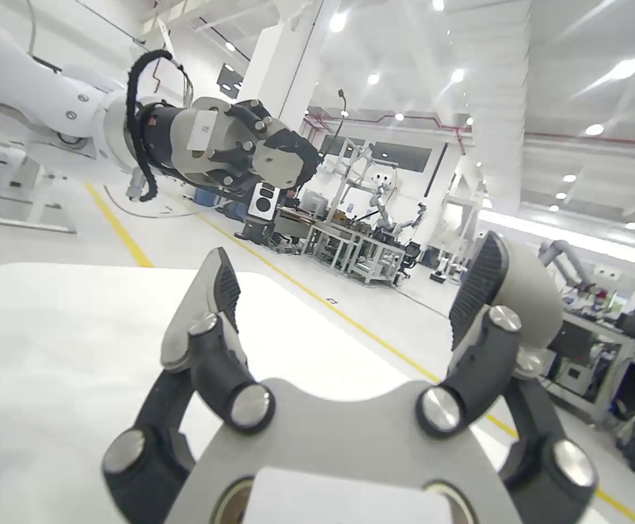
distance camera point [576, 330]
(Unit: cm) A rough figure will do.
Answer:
245 cm.
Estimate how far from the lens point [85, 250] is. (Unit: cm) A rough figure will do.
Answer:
220 cm.
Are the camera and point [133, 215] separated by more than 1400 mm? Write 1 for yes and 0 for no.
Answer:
1
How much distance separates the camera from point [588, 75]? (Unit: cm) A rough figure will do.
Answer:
307 cm.
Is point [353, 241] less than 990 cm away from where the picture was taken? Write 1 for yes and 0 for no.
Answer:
1
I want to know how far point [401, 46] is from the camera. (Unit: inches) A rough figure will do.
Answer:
169 in.
